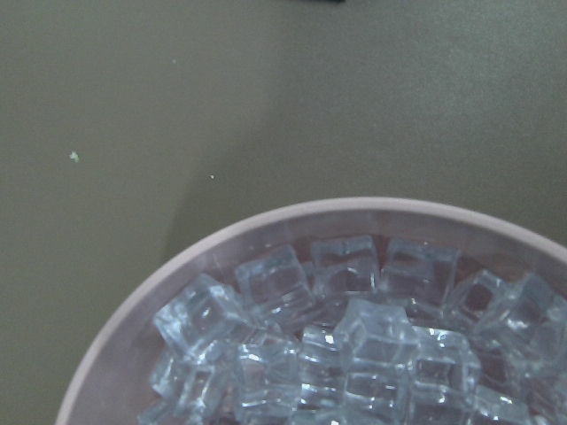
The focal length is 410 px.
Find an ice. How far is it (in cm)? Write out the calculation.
Pixel: (284, 307)
Edge pixels: (261, 257), (294, 331)
Size in pixels = sqrt((294 - 261)^2 + (331 - 257)^2) = 81 px
Physical size ≈ 3.4 cm
Distance = focal length * physical size / size in pixels = 410 * 3.4 / 81 = 17.2 cm
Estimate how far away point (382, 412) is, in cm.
15.8
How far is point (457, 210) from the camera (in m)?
0.203
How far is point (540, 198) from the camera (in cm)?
19.8
